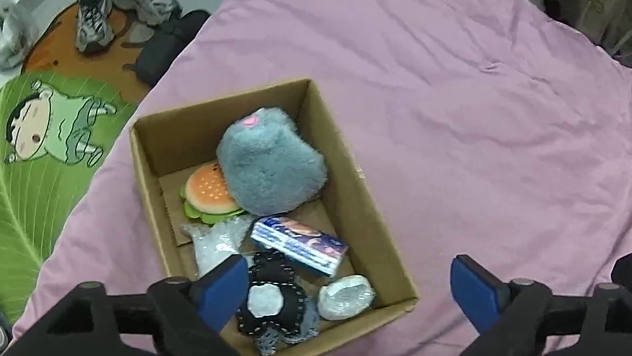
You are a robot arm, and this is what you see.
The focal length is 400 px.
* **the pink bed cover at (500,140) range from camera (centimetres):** 47
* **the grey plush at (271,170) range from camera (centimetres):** 29
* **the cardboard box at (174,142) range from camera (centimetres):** 31
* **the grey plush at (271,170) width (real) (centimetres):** 7
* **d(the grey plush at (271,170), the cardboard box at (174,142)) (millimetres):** 91
